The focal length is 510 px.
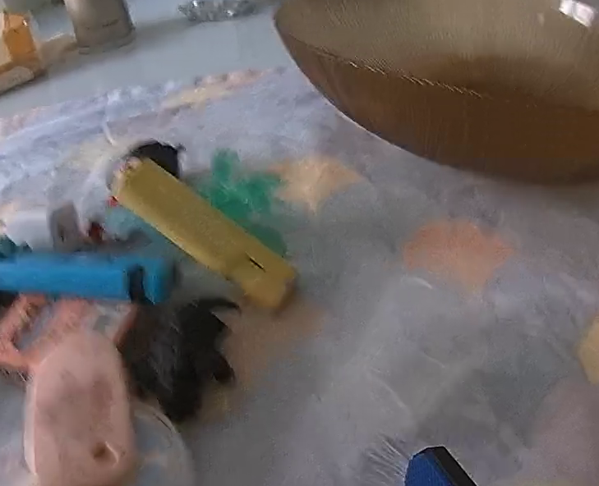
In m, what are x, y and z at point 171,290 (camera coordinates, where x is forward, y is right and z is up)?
(0.180, -0.047, -0.017)

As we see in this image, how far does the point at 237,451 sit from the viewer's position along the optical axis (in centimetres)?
15.2

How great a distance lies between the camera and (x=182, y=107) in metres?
0.354

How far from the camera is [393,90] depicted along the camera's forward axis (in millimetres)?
198

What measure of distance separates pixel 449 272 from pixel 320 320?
61mm

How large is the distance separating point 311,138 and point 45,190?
16.7 cm

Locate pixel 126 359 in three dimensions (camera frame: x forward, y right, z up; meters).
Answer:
(0.172, -0.062, -0.042)

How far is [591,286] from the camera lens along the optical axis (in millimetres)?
198

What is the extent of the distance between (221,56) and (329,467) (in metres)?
0.389

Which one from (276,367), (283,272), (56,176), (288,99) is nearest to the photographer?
(276,367)

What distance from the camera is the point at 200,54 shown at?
0.451m

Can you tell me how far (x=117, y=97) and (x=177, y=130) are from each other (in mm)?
97

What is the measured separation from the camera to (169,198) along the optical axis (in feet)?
0.634

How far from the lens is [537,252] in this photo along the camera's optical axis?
21.7 cm

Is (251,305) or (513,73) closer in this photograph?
(251,305)

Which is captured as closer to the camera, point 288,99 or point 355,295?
point 355,295

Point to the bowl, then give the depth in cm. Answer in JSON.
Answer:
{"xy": [489, 78], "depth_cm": 35.7}

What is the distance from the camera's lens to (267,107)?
0.341 metres
